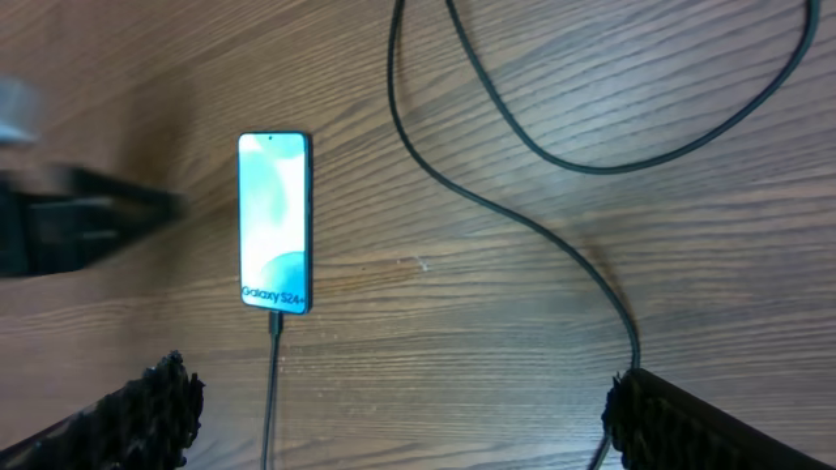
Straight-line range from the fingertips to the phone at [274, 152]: 31.1 cm.
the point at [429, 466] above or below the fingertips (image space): Below.
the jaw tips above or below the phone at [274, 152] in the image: Below.
